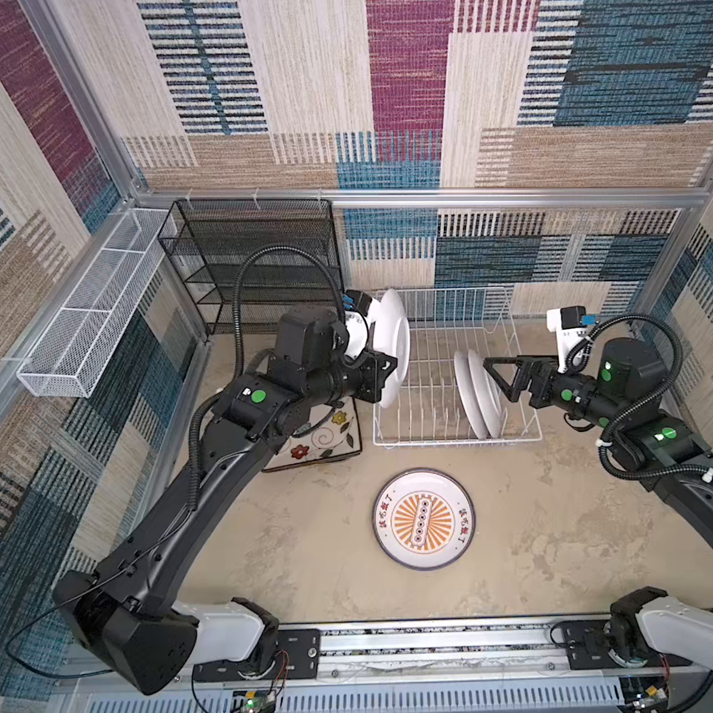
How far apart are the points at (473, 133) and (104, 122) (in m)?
0.682
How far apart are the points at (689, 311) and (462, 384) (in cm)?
58.7
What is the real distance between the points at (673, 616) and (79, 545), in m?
0.946
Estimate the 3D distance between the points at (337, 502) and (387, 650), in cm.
27.9
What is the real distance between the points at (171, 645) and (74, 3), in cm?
92.5
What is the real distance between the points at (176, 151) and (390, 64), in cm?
44.6
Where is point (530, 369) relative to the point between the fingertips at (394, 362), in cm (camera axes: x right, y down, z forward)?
18.7, 1.1, -9.0
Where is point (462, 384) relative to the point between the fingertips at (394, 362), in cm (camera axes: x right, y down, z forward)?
12.8, 4.2, 17.5
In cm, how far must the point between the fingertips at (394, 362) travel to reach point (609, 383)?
30.8
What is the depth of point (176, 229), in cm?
94.5
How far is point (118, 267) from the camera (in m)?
0.870
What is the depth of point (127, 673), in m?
0.385
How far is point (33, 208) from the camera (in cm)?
70.4
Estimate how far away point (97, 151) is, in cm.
85.4
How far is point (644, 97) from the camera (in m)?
0.828
